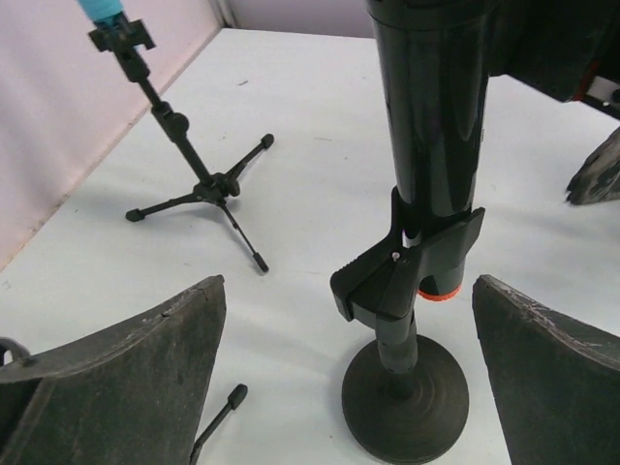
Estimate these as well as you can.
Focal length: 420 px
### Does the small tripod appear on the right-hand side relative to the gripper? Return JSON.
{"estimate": false}

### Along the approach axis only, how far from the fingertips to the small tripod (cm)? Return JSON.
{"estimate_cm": 26.8}

